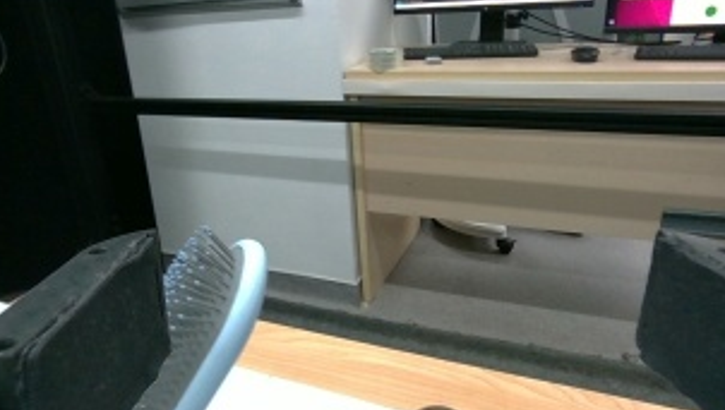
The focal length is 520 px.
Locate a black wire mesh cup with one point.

This photo doesn't show any black wire mesh cup.

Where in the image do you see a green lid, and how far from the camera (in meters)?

I can't tell, because I don't see any green lid.

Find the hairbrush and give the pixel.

[210, 327]

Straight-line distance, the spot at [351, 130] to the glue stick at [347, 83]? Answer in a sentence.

I'd need a view that shows the glue stick, and this one doesn't.

